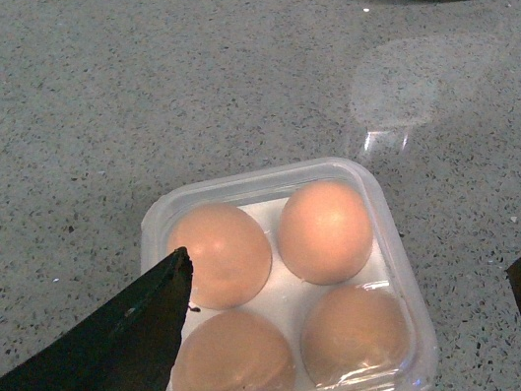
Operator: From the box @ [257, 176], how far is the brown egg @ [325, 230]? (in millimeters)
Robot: 34 mm
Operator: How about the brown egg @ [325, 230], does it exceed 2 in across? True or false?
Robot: false
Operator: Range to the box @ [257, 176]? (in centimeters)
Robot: 15.4 cm
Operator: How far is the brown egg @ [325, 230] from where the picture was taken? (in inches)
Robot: 5.9 in
